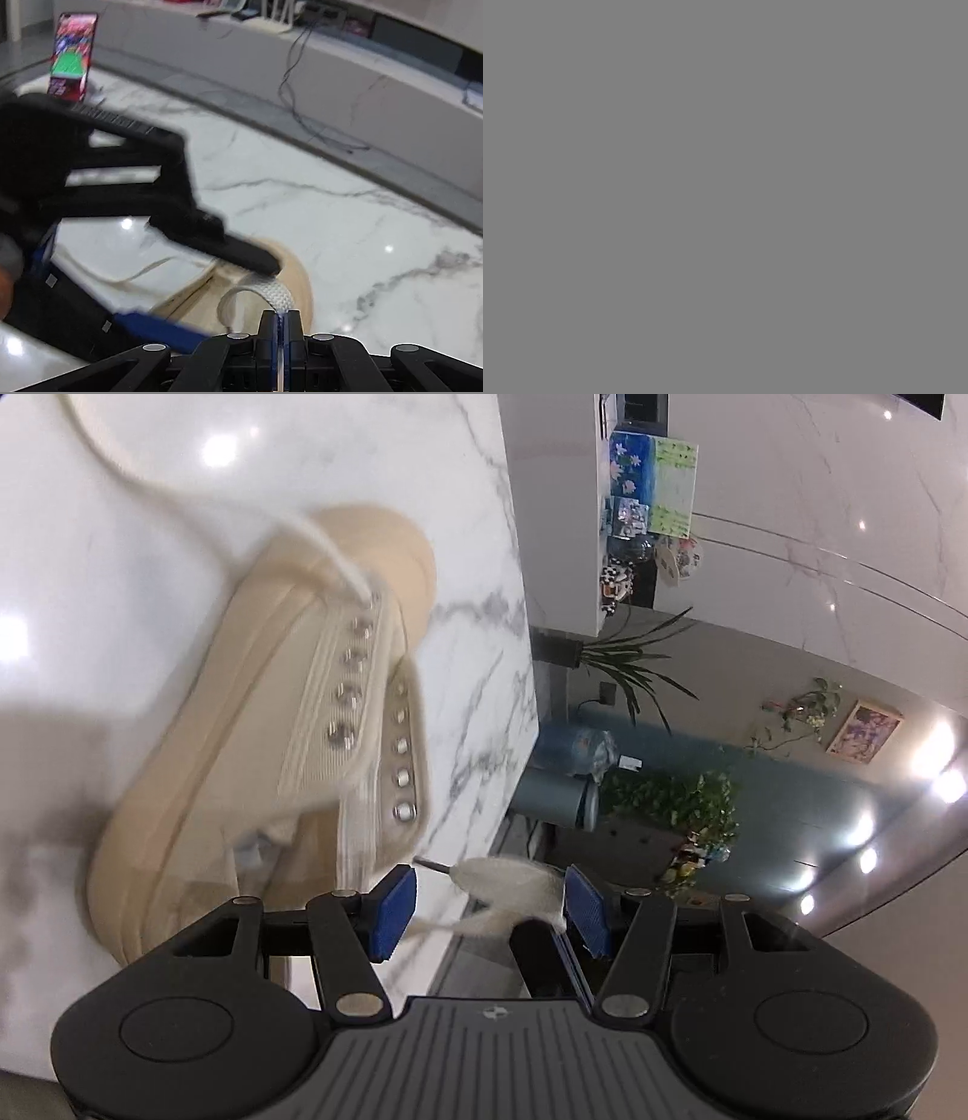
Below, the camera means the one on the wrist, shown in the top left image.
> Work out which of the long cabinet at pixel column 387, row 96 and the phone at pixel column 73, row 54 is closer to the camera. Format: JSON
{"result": "phone"}
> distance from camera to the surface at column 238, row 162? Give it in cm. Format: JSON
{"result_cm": 53.1}
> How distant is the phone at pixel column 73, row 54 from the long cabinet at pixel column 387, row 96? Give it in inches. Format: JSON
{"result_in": 44.5}
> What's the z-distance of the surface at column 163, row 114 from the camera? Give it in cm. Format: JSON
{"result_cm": 61.9}
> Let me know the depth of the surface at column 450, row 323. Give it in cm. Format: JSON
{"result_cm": 34.7}
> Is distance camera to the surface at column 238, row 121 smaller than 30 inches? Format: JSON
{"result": false}
